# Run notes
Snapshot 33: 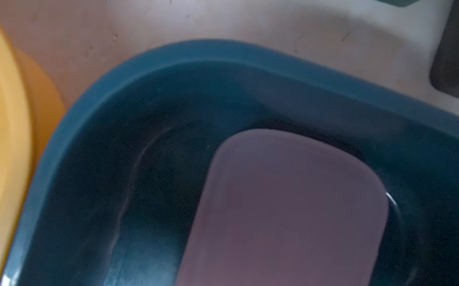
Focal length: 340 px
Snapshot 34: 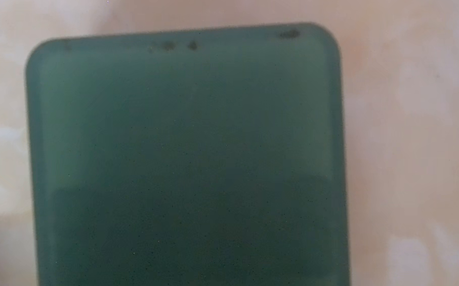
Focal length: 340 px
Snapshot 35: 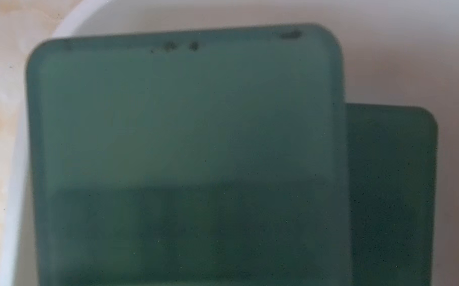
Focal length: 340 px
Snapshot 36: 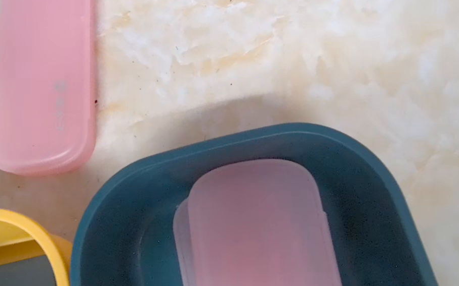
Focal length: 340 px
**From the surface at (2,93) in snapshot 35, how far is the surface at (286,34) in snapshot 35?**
My estimate is 17.1 cm.

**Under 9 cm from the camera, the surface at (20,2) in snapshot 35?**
no

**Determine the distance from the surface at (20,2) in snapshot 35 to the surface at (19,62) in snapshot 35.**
Approximately 3.2 cm.

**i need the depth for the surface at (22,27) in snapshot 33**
Estimated at 15.1 cm.

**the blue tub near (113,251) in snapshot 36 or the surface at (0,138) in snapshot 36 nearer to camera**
The blue tub near (113,251) in snapshot 36 is in front.

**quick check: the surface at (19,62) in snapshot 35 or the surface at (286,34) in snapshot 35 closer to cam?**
The surface at (286,34) in snapshot 35 is in front.

